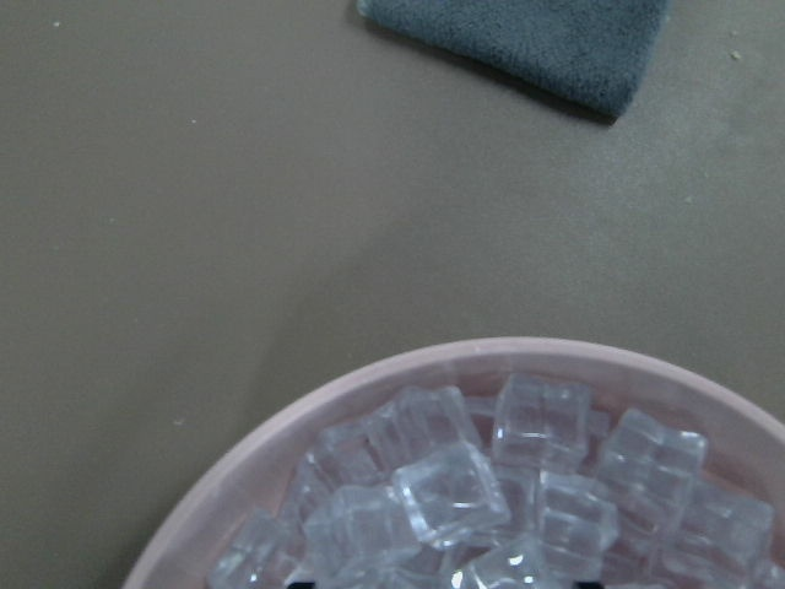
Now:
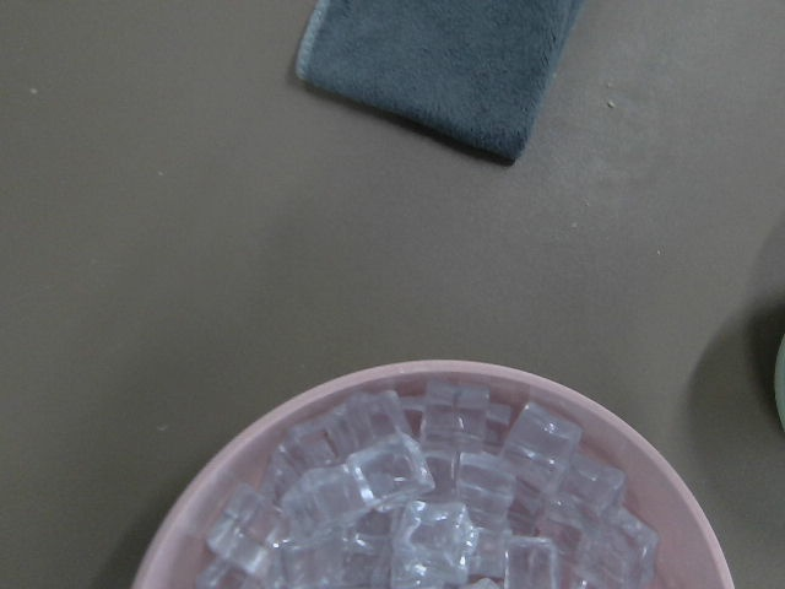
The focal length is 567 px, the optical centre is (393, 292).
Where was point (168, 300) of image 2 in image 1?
[191, 268]
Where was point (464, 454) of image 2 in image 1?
[547, 474]
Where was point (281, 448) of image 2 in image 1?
[309, 457]
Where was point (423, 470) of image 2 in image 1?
[495, 493]
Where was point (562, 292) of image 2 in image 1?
[670, 283]
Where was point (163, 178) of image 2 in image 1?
[194, 126]
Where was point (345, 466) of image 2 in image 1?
[390, 489]
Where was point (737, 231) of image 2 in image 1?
out of view
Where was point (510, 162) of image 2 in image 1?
[610, 121]
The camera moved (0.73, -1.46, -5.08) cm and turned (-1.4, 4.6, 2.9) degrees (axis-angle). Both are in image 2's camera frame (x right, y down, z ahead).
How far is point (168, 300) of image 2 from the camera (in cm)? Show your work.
In image 1: (191, 268)
Lens distortion: small
Without the rotation = (191, 268) rotated by (1.4, -4.6, -2.9) degrees = (136, 265)
Shift in y = 265 - 300 = -35 px
Pixels from centre = 265 - 292 = -27 px
Depth = (focal length * move down - pixels from centre * move ahead) / shift = (567 * (-1.46) - (-27) * (-5.08)) / (-35) = (-827.82 - 137.16) / (-35) = -964.98 / (-35) = 27.6 cm
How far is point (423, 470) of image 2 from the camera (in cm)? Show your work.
In image 1: (495, 493)
Lens distortion: small
Without the rotation = (495, 493) rotated by (1.4, -4.6, -2.9) degrees = (457, 471)
Shift in x = 457 - 423 = 34 px
Pixels from centre = 457 - 393 = 64 px
Depth = (focal length * move right - pixels from centre * move ahead) / shift = (567 * 0.73 - 64 * (-5.08)) / 34 = (413.91 - (-325.12)) / 34 = 739.03 / 34 = 21.7 cm
